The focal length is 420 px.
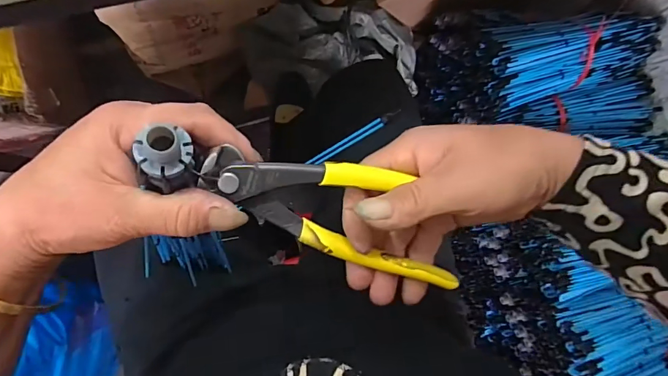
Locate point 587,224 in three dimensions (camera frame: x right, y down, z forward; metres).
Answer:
(0.140, 0.020, 0.229)

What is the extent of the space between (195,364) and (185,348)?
0.060 feet

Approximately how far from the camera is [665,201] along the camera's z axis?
0.698ft

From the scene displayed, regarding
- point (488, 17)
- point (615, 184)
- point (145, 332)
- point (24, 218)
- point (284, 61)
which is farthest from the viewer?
point (284, 61)

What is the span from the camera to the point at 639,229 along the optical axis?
0.221m

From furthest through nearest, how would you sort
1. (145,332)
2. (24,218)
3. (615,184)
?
1. (145,332)
2. (615,184)
3. (24,218)

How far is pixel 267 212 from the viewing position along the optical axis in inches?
8.88

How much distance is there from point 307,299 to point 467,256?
533 millimetres

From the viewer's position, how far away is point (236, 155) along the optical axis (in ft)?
0.695

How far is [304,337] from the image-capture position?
41.8cm

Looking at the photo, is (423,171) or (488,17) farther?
(488,17)

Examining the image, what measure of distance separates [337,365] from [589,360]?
20.57 inches

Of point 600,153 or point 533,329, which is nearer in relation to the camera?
point 600,153

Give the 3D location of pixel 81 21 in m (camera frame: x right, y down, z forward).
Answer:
(-0.560, -0.370, 0.925)

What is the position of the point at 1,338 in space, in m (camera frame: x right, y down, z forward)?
(-0.174, 0.079, 0.219)

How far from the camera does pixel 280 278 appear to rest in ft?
1.429

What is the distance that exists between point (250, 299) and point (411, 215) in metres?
0.273

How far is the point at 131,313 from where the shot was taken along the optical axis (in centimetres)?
42.1

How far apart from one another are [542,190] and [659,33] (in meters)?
0.663

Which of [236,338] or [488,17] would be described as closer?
[236,338]

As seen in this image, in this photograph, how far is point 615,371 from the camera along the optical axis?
1.870 ft

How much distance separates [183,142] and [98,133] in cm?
4.1

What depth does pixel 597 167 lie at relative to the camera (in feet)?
0.715
